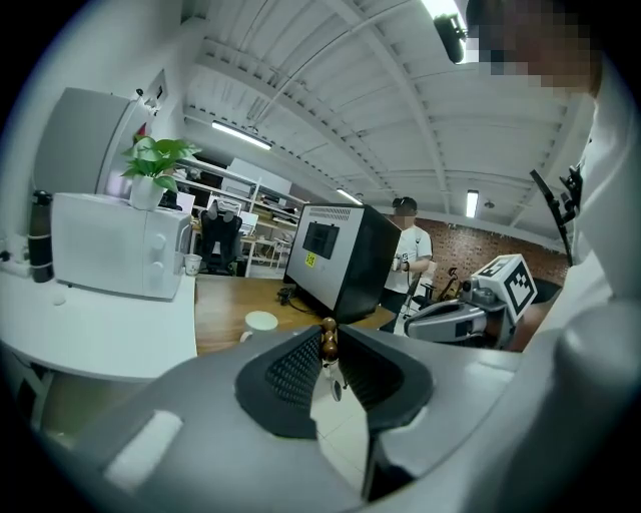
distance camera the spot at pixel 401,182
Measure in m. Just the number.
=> 3.15
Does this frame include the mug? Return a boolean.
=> True
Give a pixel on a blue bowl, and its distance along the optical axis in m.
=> Not in this picture
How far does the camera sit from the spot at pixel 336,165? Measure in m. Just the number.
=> 3.37
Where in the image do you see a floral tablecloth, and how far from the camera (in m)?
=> Floral tablecloth not found
